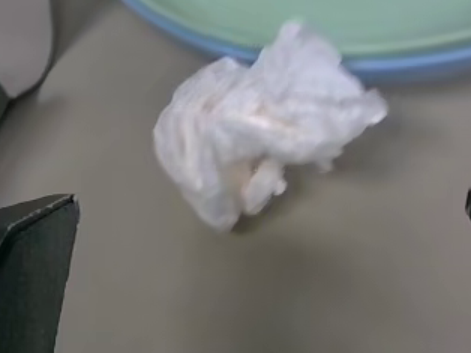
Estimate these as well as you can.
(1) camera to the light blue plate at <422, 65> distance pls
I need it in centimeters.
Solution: Depth: 14.5 cm.
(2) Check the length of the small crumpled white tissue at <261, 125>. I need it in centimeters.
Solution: Roughly 5.1 cm.
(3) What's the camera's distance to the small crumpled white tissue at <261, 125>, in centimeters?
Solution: The small crumpled white tissue at <261, 125> sits about 14.0 cm away.
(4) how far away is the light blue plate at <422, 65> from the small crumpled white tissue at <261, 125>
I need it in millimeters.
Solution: Around 43 mm, point to point.
